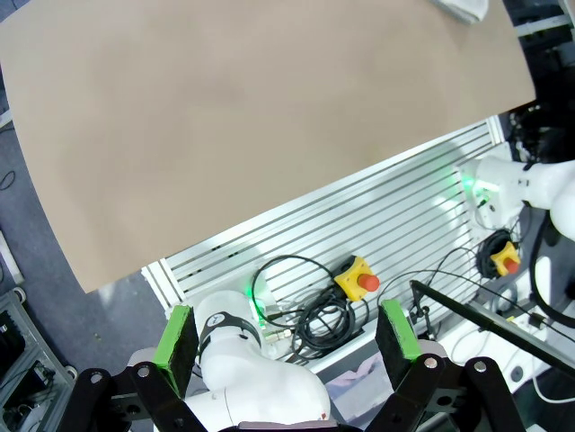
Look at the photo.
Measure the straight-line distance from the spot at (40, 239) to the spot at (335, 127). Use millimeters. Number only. 1449
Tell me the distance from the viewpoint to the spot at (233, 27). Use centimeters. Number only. 50.1
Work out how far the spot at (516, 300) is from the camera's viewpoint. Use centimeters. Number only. 89.5
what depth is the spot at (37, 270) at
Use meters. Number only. 1.263
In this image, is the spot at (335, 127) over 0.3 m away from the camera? Yes.
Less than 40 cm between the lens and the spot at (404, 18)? No.
